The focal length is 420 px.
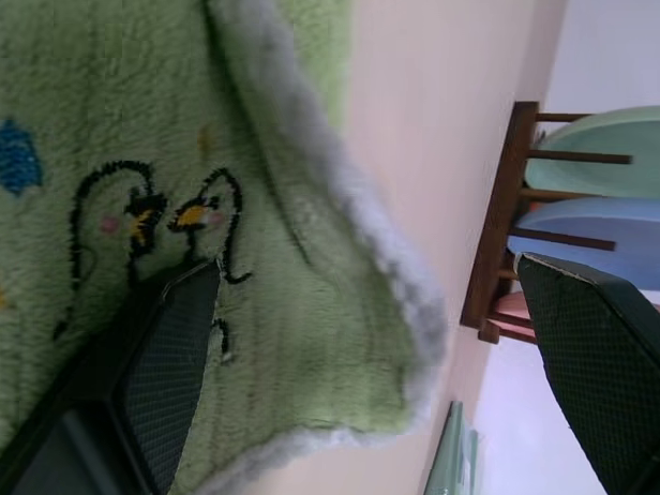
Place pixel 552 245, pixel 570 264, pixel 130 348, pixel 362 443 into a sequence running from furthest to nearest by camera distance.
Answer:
pixel 552 245 → pixel 362 443 → pixel 570 264 → pixel 130 348

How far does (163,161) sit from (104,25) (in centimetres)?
2.4

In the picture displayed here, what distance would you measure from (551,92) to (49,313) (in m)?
0.609

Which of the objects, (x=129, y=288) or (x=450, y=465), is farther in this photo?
(x=450, y=465)

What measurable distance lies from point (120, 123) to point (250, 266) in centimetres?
4.5

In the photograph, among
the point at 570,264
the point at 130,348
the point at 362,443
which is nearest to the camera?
the point at 130,348

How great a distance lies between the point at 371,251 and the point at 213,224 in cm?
3.8

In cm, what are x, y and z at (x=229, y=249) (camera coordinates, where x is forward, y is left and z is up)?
(9.9, 2.4, 0.0)

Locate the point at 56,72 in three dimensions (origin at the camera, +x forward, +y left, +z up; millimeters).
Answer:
(62, 41, 26)

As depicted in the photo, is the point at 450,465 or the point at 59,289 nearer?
the point at 59,289

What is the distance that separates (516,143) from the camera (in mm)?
381

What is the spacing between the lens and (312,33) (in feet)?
0.312

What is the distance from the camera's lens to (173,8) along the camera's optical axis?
72mm

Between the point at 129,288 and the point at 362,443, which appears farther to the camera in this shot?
the point at 362,443

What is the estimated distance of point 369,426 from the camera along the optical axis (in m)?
0.130

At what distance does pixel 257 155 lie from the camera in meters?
0.095

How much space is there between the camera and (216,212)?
9.4cm

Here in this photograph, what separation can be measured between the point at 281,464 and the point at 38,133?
0.106m

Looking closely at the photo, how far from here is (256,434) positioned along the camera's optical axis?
4.37 inches

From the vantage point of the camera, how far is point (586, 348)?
0.249ft

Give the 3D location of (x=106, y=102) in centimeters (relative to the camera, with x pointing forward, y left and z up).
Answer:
(6.9, 3.7, 2.4)

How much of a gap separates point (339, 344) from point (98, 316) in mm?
69

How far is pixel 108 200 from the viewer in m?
0.073
